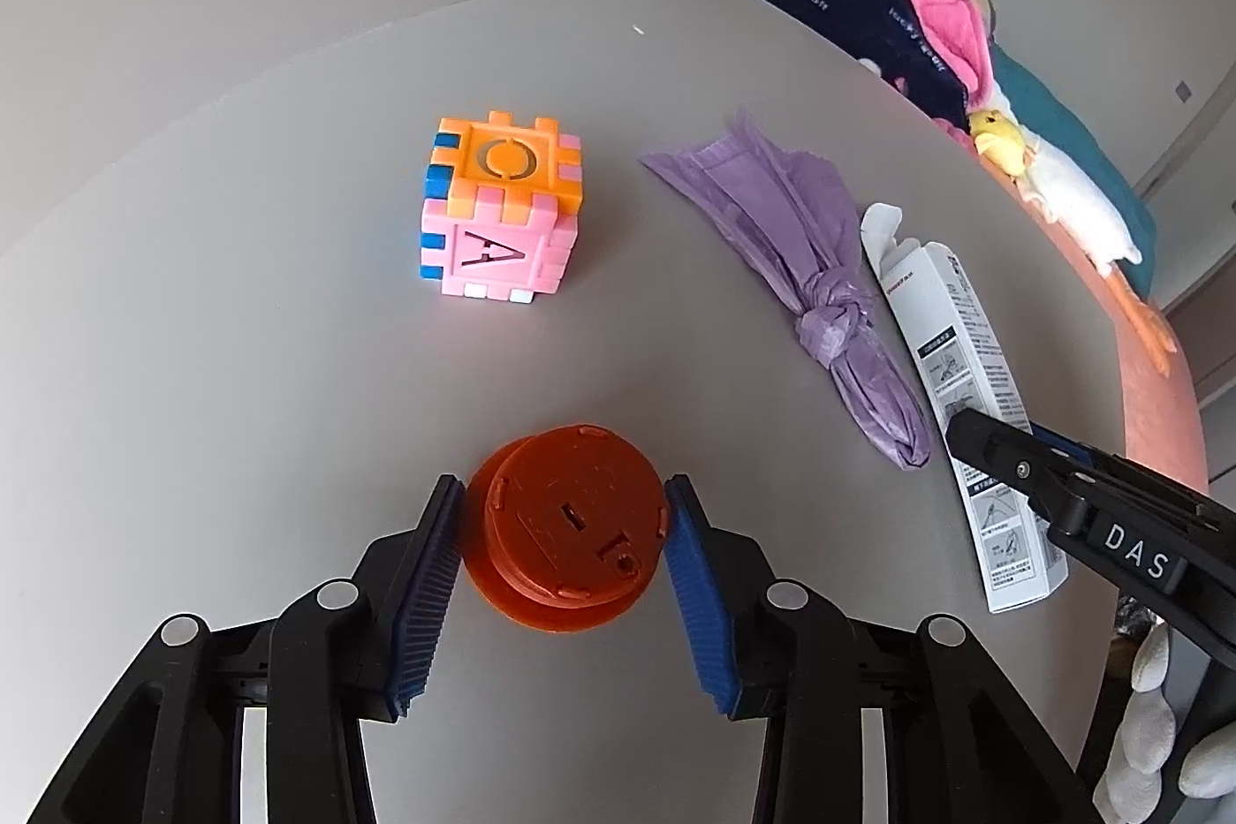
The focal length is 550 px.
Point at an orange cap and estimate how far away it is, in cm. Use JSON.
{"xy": [564, 524], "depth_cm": 9.7}
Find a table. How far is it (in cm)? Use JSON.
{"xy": [211, 162], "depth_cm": 15.8}
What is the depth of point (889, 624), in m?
0.134
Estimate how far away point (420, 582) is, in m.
0.081
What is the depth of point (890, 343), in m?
0.188
